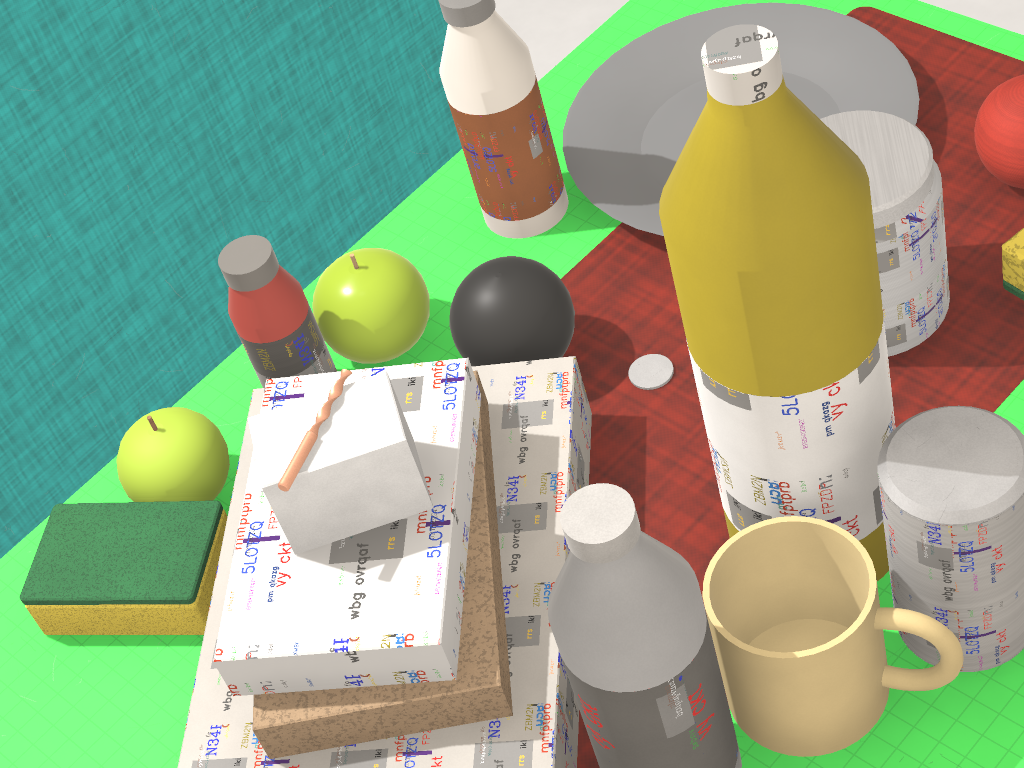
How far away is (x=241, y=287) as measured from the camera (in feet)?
3.350

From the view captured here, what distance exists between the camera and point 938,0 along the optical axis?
100.87 inches

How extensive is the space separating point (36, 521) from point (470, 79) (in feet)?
2.030

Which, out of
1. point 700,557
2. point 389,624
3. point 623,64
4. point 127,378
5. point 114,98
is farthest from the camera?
point 127,378

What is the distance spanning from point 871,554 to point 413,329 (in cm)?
30.4

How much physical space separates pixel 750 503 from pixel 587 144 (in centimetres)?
35.5

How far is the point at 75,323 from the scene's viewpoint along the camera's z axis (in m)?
1.447

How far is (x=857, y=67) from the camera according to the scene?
1.177 m

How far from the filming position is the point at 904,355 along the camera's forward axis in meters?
1.031

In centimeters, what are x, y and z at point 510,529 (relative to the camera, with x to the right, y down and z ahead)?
(-0.1, 7.2, 94.6)

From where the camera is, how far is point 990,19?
251.3cm

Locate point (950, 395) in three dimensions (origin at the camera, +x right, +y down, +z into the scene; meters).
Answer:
(0.231, 0.006, 1.005)

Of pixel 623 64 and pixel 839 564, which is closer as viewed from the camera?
pixel 839 564

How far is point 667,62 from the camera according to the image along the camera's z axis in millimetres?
1220

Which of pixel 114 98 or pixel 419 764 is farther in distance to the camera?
pixel 114 98

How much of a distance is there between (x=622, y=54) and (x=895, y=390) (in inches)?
12.85

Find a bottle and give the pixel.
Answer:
(780,299)

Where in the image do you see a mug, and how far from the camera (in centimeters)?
(805, 608), 92.1 centimeters

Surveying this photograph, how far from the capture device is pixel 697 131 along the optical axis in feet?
2.527
